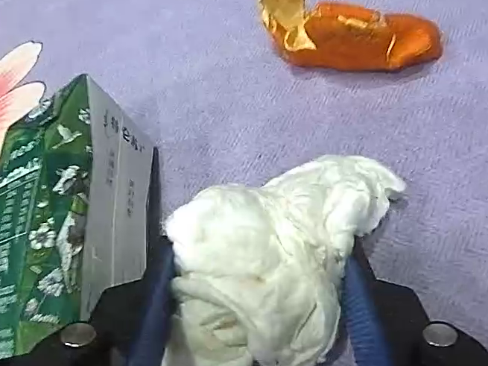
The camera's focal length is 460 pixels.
The orange foil wrapper less wide than 4 cm? Write 1 for yes and 0 for no.
1
Estimate depth: the orange foil wrapper.
16.2 cm, roughly.
